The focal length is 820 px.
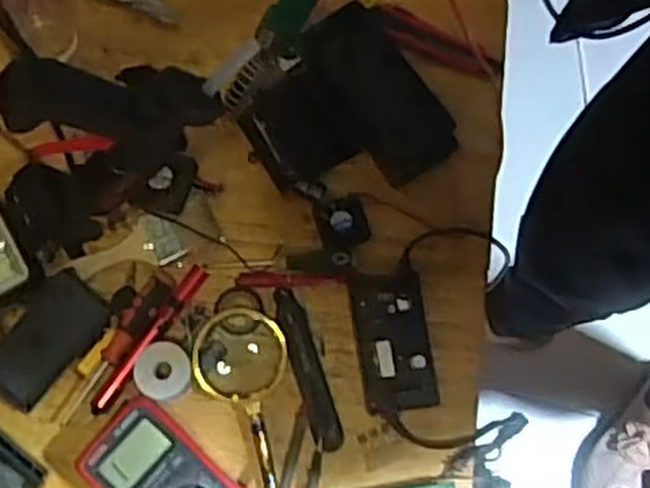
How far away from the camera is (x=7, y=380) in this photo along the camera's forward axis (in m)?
0.78

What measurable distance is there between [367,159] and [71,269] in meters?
0.32

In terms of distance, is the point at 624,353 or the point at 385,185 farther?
the point at 624,353

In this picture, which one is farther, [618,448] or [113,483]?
[618,448]

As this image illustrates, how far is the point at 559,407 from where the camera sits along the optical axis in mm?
1355

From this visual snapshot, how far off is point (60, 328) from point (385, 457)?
34.2 cm

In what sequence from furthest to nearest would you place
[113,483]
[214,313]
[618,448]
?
[618,448], [214,313], [113,483]

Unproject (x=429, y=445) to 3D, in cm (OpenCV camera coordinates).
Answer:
(10.0, 19.3, 78.8)

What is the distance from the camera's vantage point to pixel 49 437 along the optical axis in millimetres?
777

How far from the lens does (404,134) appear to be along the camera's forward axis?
841 mm

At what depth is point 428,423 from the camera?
2.659 feet

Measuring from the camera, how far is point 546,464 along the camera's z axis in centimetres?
133.8

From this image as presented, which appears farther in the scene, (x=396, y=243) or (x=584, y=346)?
(x=584, y=346)

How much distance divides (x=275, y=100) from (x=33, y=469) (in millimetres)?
419

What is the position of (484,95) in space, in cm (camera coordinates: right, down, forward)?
(16.8, -15.6, 87.0)

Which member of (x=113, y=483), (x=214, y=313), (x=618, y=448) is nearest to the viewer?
(x=113, y=483)

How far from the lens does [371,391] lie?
0.78 meters

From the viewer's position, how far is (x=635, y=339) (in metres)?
1.37

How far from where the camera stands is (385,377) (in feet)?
2.55

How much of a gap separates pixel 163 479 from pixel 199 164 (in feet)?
1.01

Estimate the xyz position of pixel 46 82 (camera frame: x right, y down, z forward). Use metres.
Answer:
(-0.175, -0.102, 0.511)

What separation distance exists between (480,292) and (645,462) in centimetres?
59.4

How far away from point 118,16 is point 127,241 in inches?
9.70
